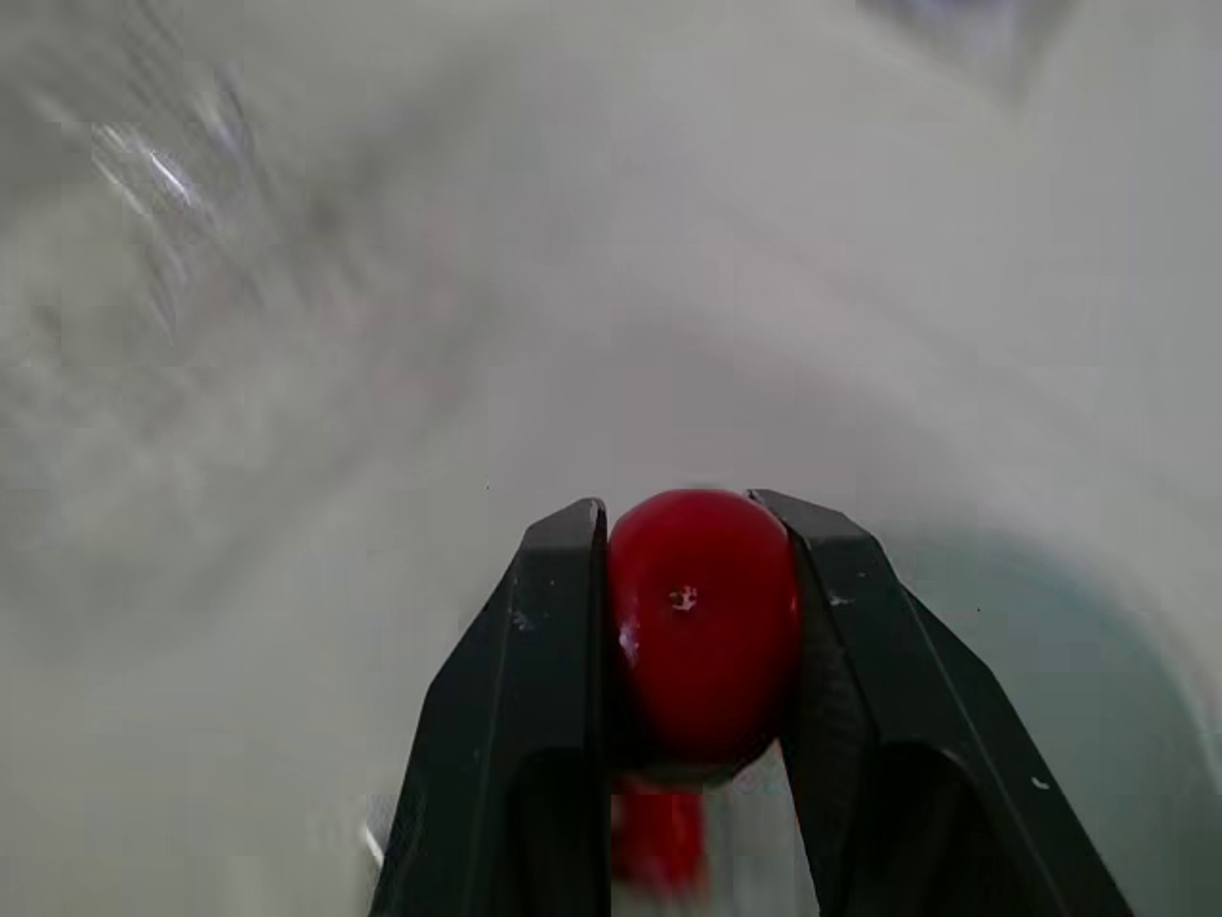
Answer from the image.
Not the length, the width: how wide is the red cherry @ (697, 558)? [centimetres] 1.8
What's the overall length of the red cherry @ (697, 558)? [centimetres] 2.8
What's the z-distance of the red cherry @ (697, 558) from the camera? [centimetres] 7.5
